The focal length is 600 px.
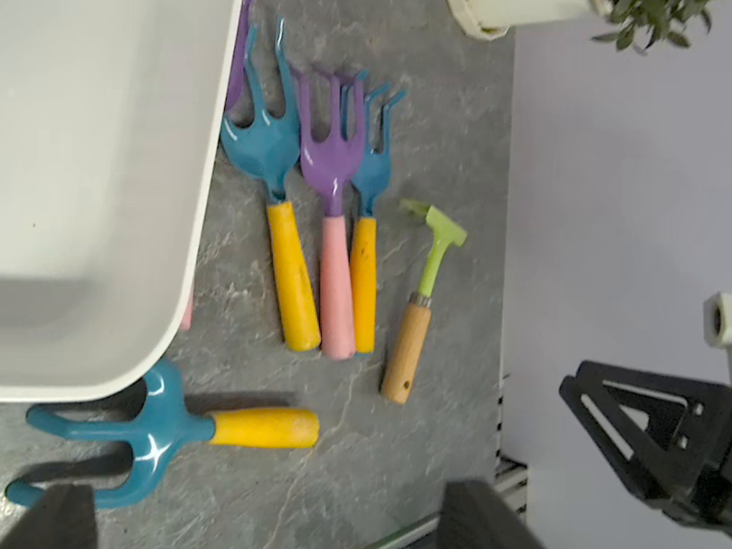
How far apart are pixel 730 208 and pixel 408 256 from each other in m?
0.382

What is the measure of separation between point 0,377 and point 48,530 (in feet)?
0.540

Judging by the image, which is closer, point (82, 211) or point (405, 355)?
point (82, 211)

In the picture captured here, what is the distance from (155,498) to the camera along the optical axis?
358 mm

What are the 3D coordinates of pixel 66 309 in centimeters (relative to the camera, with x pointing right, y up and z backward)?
(-15.2, -1.7, -28.9)

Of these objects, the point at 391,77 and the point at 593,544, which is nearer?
the point at 391,77

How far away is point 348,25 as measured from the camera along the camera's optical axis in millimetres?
476

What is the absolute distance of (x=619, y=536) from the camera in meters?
0.798

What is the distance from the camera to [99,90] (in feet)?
0.955

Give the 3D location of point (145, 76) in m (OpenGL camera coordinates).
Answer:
(-0.122, 0.102, -0.306)

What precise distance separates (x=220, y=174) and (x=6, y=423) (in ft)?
0.588

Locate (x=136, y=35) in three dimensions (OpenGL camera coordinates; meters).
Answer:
(-0.128, 0.124, -0.304)

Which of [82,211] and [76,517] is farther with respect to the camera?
[82,211]

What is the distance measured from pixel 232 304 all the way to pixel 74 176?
0.141 meters

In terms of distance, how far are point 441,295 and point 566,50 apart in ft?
1.256

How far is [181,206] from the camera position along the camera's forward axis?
0.930 feet

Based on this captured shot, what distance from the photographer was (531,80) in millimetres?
826

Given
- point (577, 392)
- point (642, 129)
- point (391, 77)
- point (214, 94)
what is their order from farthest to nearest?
point (642, 129), point (391, 77), point (577, 392), point (214, 94)

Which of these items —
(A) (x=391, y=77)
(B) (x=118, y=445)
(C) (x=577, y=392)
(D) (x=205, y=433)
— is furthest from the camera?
(A) (x=391, y=77)

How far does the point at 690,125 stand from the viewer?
74.5 centimetres

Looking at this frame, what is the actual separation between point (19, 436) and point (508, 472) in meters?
0.644

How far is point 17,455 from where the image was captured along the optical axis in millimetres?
282

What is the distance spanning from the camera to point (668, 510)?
396mm
